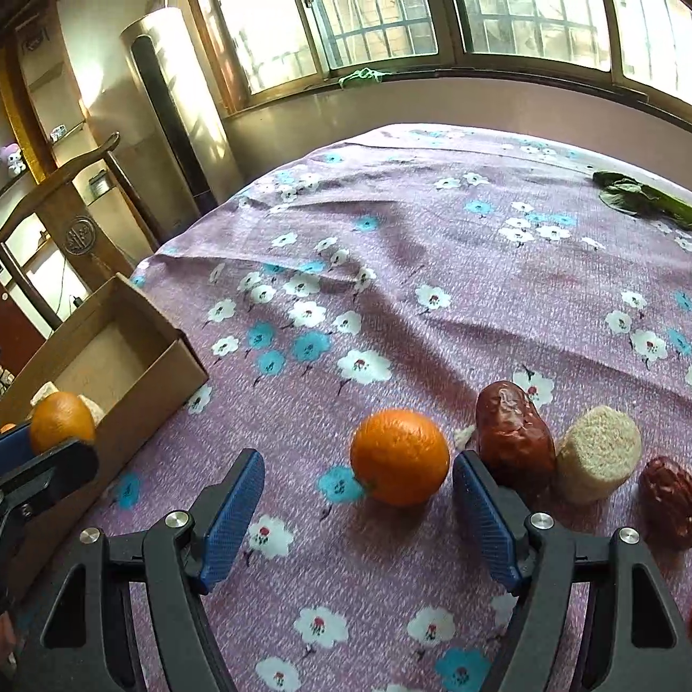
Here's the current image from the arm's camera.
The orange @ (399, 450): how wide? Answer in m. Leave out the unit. 0.035
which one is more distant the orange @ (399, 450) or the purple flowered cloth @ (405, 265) purple flowered cloth
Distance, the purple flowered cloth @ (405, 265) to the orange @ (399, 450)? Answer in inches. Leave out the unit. 5.7
